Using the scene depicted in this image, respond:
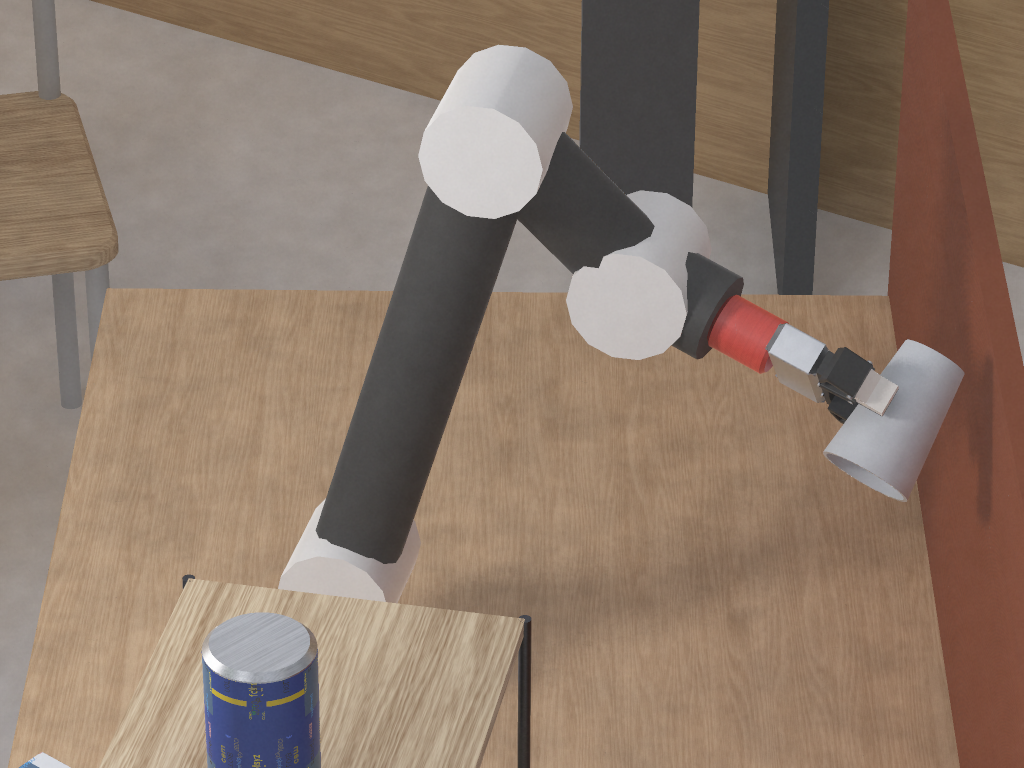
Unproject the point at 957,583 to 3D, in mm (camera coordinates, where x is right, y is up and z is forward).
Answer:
(353, -158, 2877)

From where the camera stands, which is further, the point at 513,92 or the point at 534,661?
the point at 534,661

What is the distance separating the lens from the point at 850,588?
10.016 ft

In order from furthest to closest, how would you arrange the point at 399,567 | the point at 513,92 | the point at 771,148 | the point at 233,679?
the point at 771,148
the point at 399,567
the point at 513,92
the point at 233,679

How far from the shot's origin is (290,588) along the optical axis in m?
2.82

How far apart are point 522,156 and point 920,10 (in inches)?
29.25

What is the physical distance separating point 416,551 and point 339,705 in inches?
25.84

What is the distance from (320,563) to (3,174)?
1.71m

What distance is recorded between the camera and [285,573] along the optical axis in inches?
110.68

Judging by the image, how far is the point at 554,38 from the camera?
17.632ft

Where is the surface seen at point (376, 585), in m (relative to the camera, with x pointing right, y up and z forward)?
(-0.104, -0.155, 2.796)

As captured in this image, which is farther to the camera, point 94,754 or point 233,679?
point 94,754

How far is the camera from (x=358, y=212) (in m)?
5.25

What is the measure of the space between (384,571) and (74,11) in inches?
123.38

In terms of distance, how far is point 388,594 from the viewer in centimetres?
280.9

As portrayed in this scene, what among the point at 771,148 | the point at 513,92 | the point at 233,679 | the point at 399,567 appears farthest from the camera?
the point at 771,148

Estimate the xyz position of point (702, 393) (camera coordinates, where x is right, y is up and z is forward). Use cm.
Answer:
(17.4, -0.9, 331.2)

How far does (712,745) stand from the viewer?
287.1 cm

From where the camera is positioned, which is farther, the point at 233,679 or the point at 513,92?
the point at 513,92

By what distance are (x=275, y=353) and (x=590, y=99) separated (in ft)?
1.46

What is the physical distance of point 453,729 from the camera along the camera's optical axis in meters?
2.20

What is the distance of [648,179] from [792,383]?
955 mm

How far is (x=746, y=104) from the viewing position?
5.25 meters
